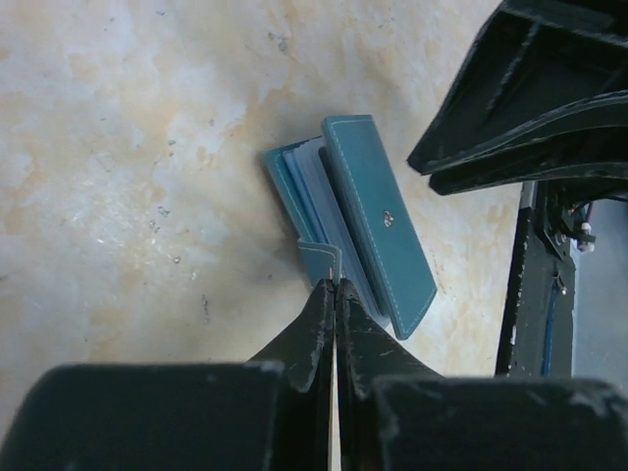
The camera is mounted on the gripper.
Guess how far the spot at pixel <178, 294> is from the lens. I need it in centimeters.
16.2
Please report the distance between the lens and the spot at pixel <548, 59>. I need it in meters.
0.176
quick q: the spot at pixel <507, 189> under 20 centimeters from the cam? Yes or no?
No
